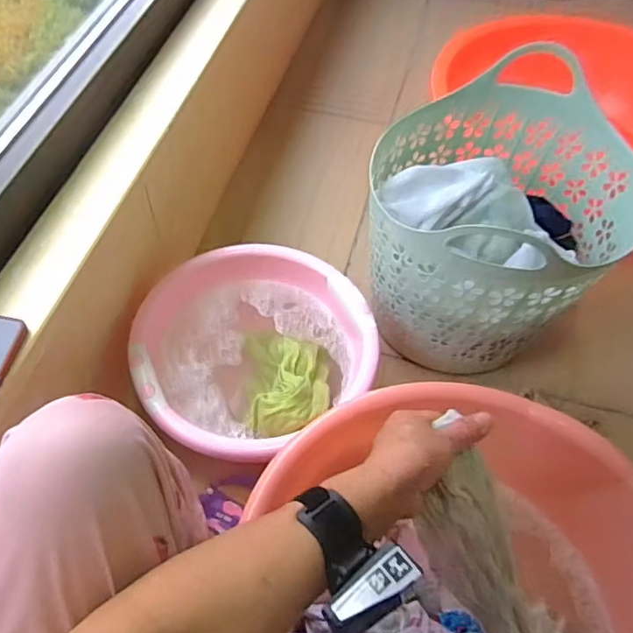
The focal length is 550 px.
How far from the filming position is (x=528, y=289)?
0.688 m

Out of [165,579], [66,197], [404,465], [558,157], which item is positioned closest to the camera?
[165,579]

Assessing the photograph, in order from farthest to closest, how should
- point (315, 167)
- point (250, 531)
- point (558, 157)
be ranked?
point (315, 167)
point (558, 157)
point (250, 531)

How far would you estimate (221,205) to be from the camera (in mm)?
1099

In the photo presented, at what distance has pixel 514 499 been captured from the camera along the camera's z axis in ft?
2.476

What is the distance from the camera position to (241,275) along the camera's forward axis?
0.860m

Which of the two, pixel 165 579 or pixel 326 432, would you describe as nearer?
pixel 165 579

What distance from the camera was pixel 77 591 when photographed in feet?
1.036

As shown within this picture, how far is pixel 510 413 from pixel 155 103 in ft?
2.100

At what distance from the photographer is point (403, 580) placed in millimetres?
363

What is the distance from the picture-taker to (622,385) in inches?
38.32

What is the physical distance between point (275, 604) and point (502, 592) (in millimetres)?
278

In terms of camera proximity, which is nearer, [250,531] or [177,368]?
[250,531]

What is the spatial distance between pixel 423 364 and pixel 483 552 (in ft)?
1.460

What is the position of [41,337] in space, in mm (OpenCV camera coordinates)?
(-300, 24, 558)

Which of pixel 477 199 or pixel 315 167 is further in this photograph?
pixel 315 167

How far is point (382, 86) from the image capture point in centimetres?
133.5

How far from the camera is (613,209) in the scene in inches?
32.87

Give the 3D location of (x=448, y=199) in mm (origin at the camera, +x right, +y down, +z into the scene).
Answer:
(170, -155, 784)

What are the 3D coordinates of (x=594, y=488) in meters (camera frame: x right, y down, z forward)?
(0.320, 0.206, 0.685)

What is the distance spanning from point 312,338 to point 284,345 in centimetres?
5.1

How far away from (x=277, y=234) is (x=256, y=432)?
1.492 ft

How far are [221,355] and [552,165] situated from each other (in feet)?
1.908
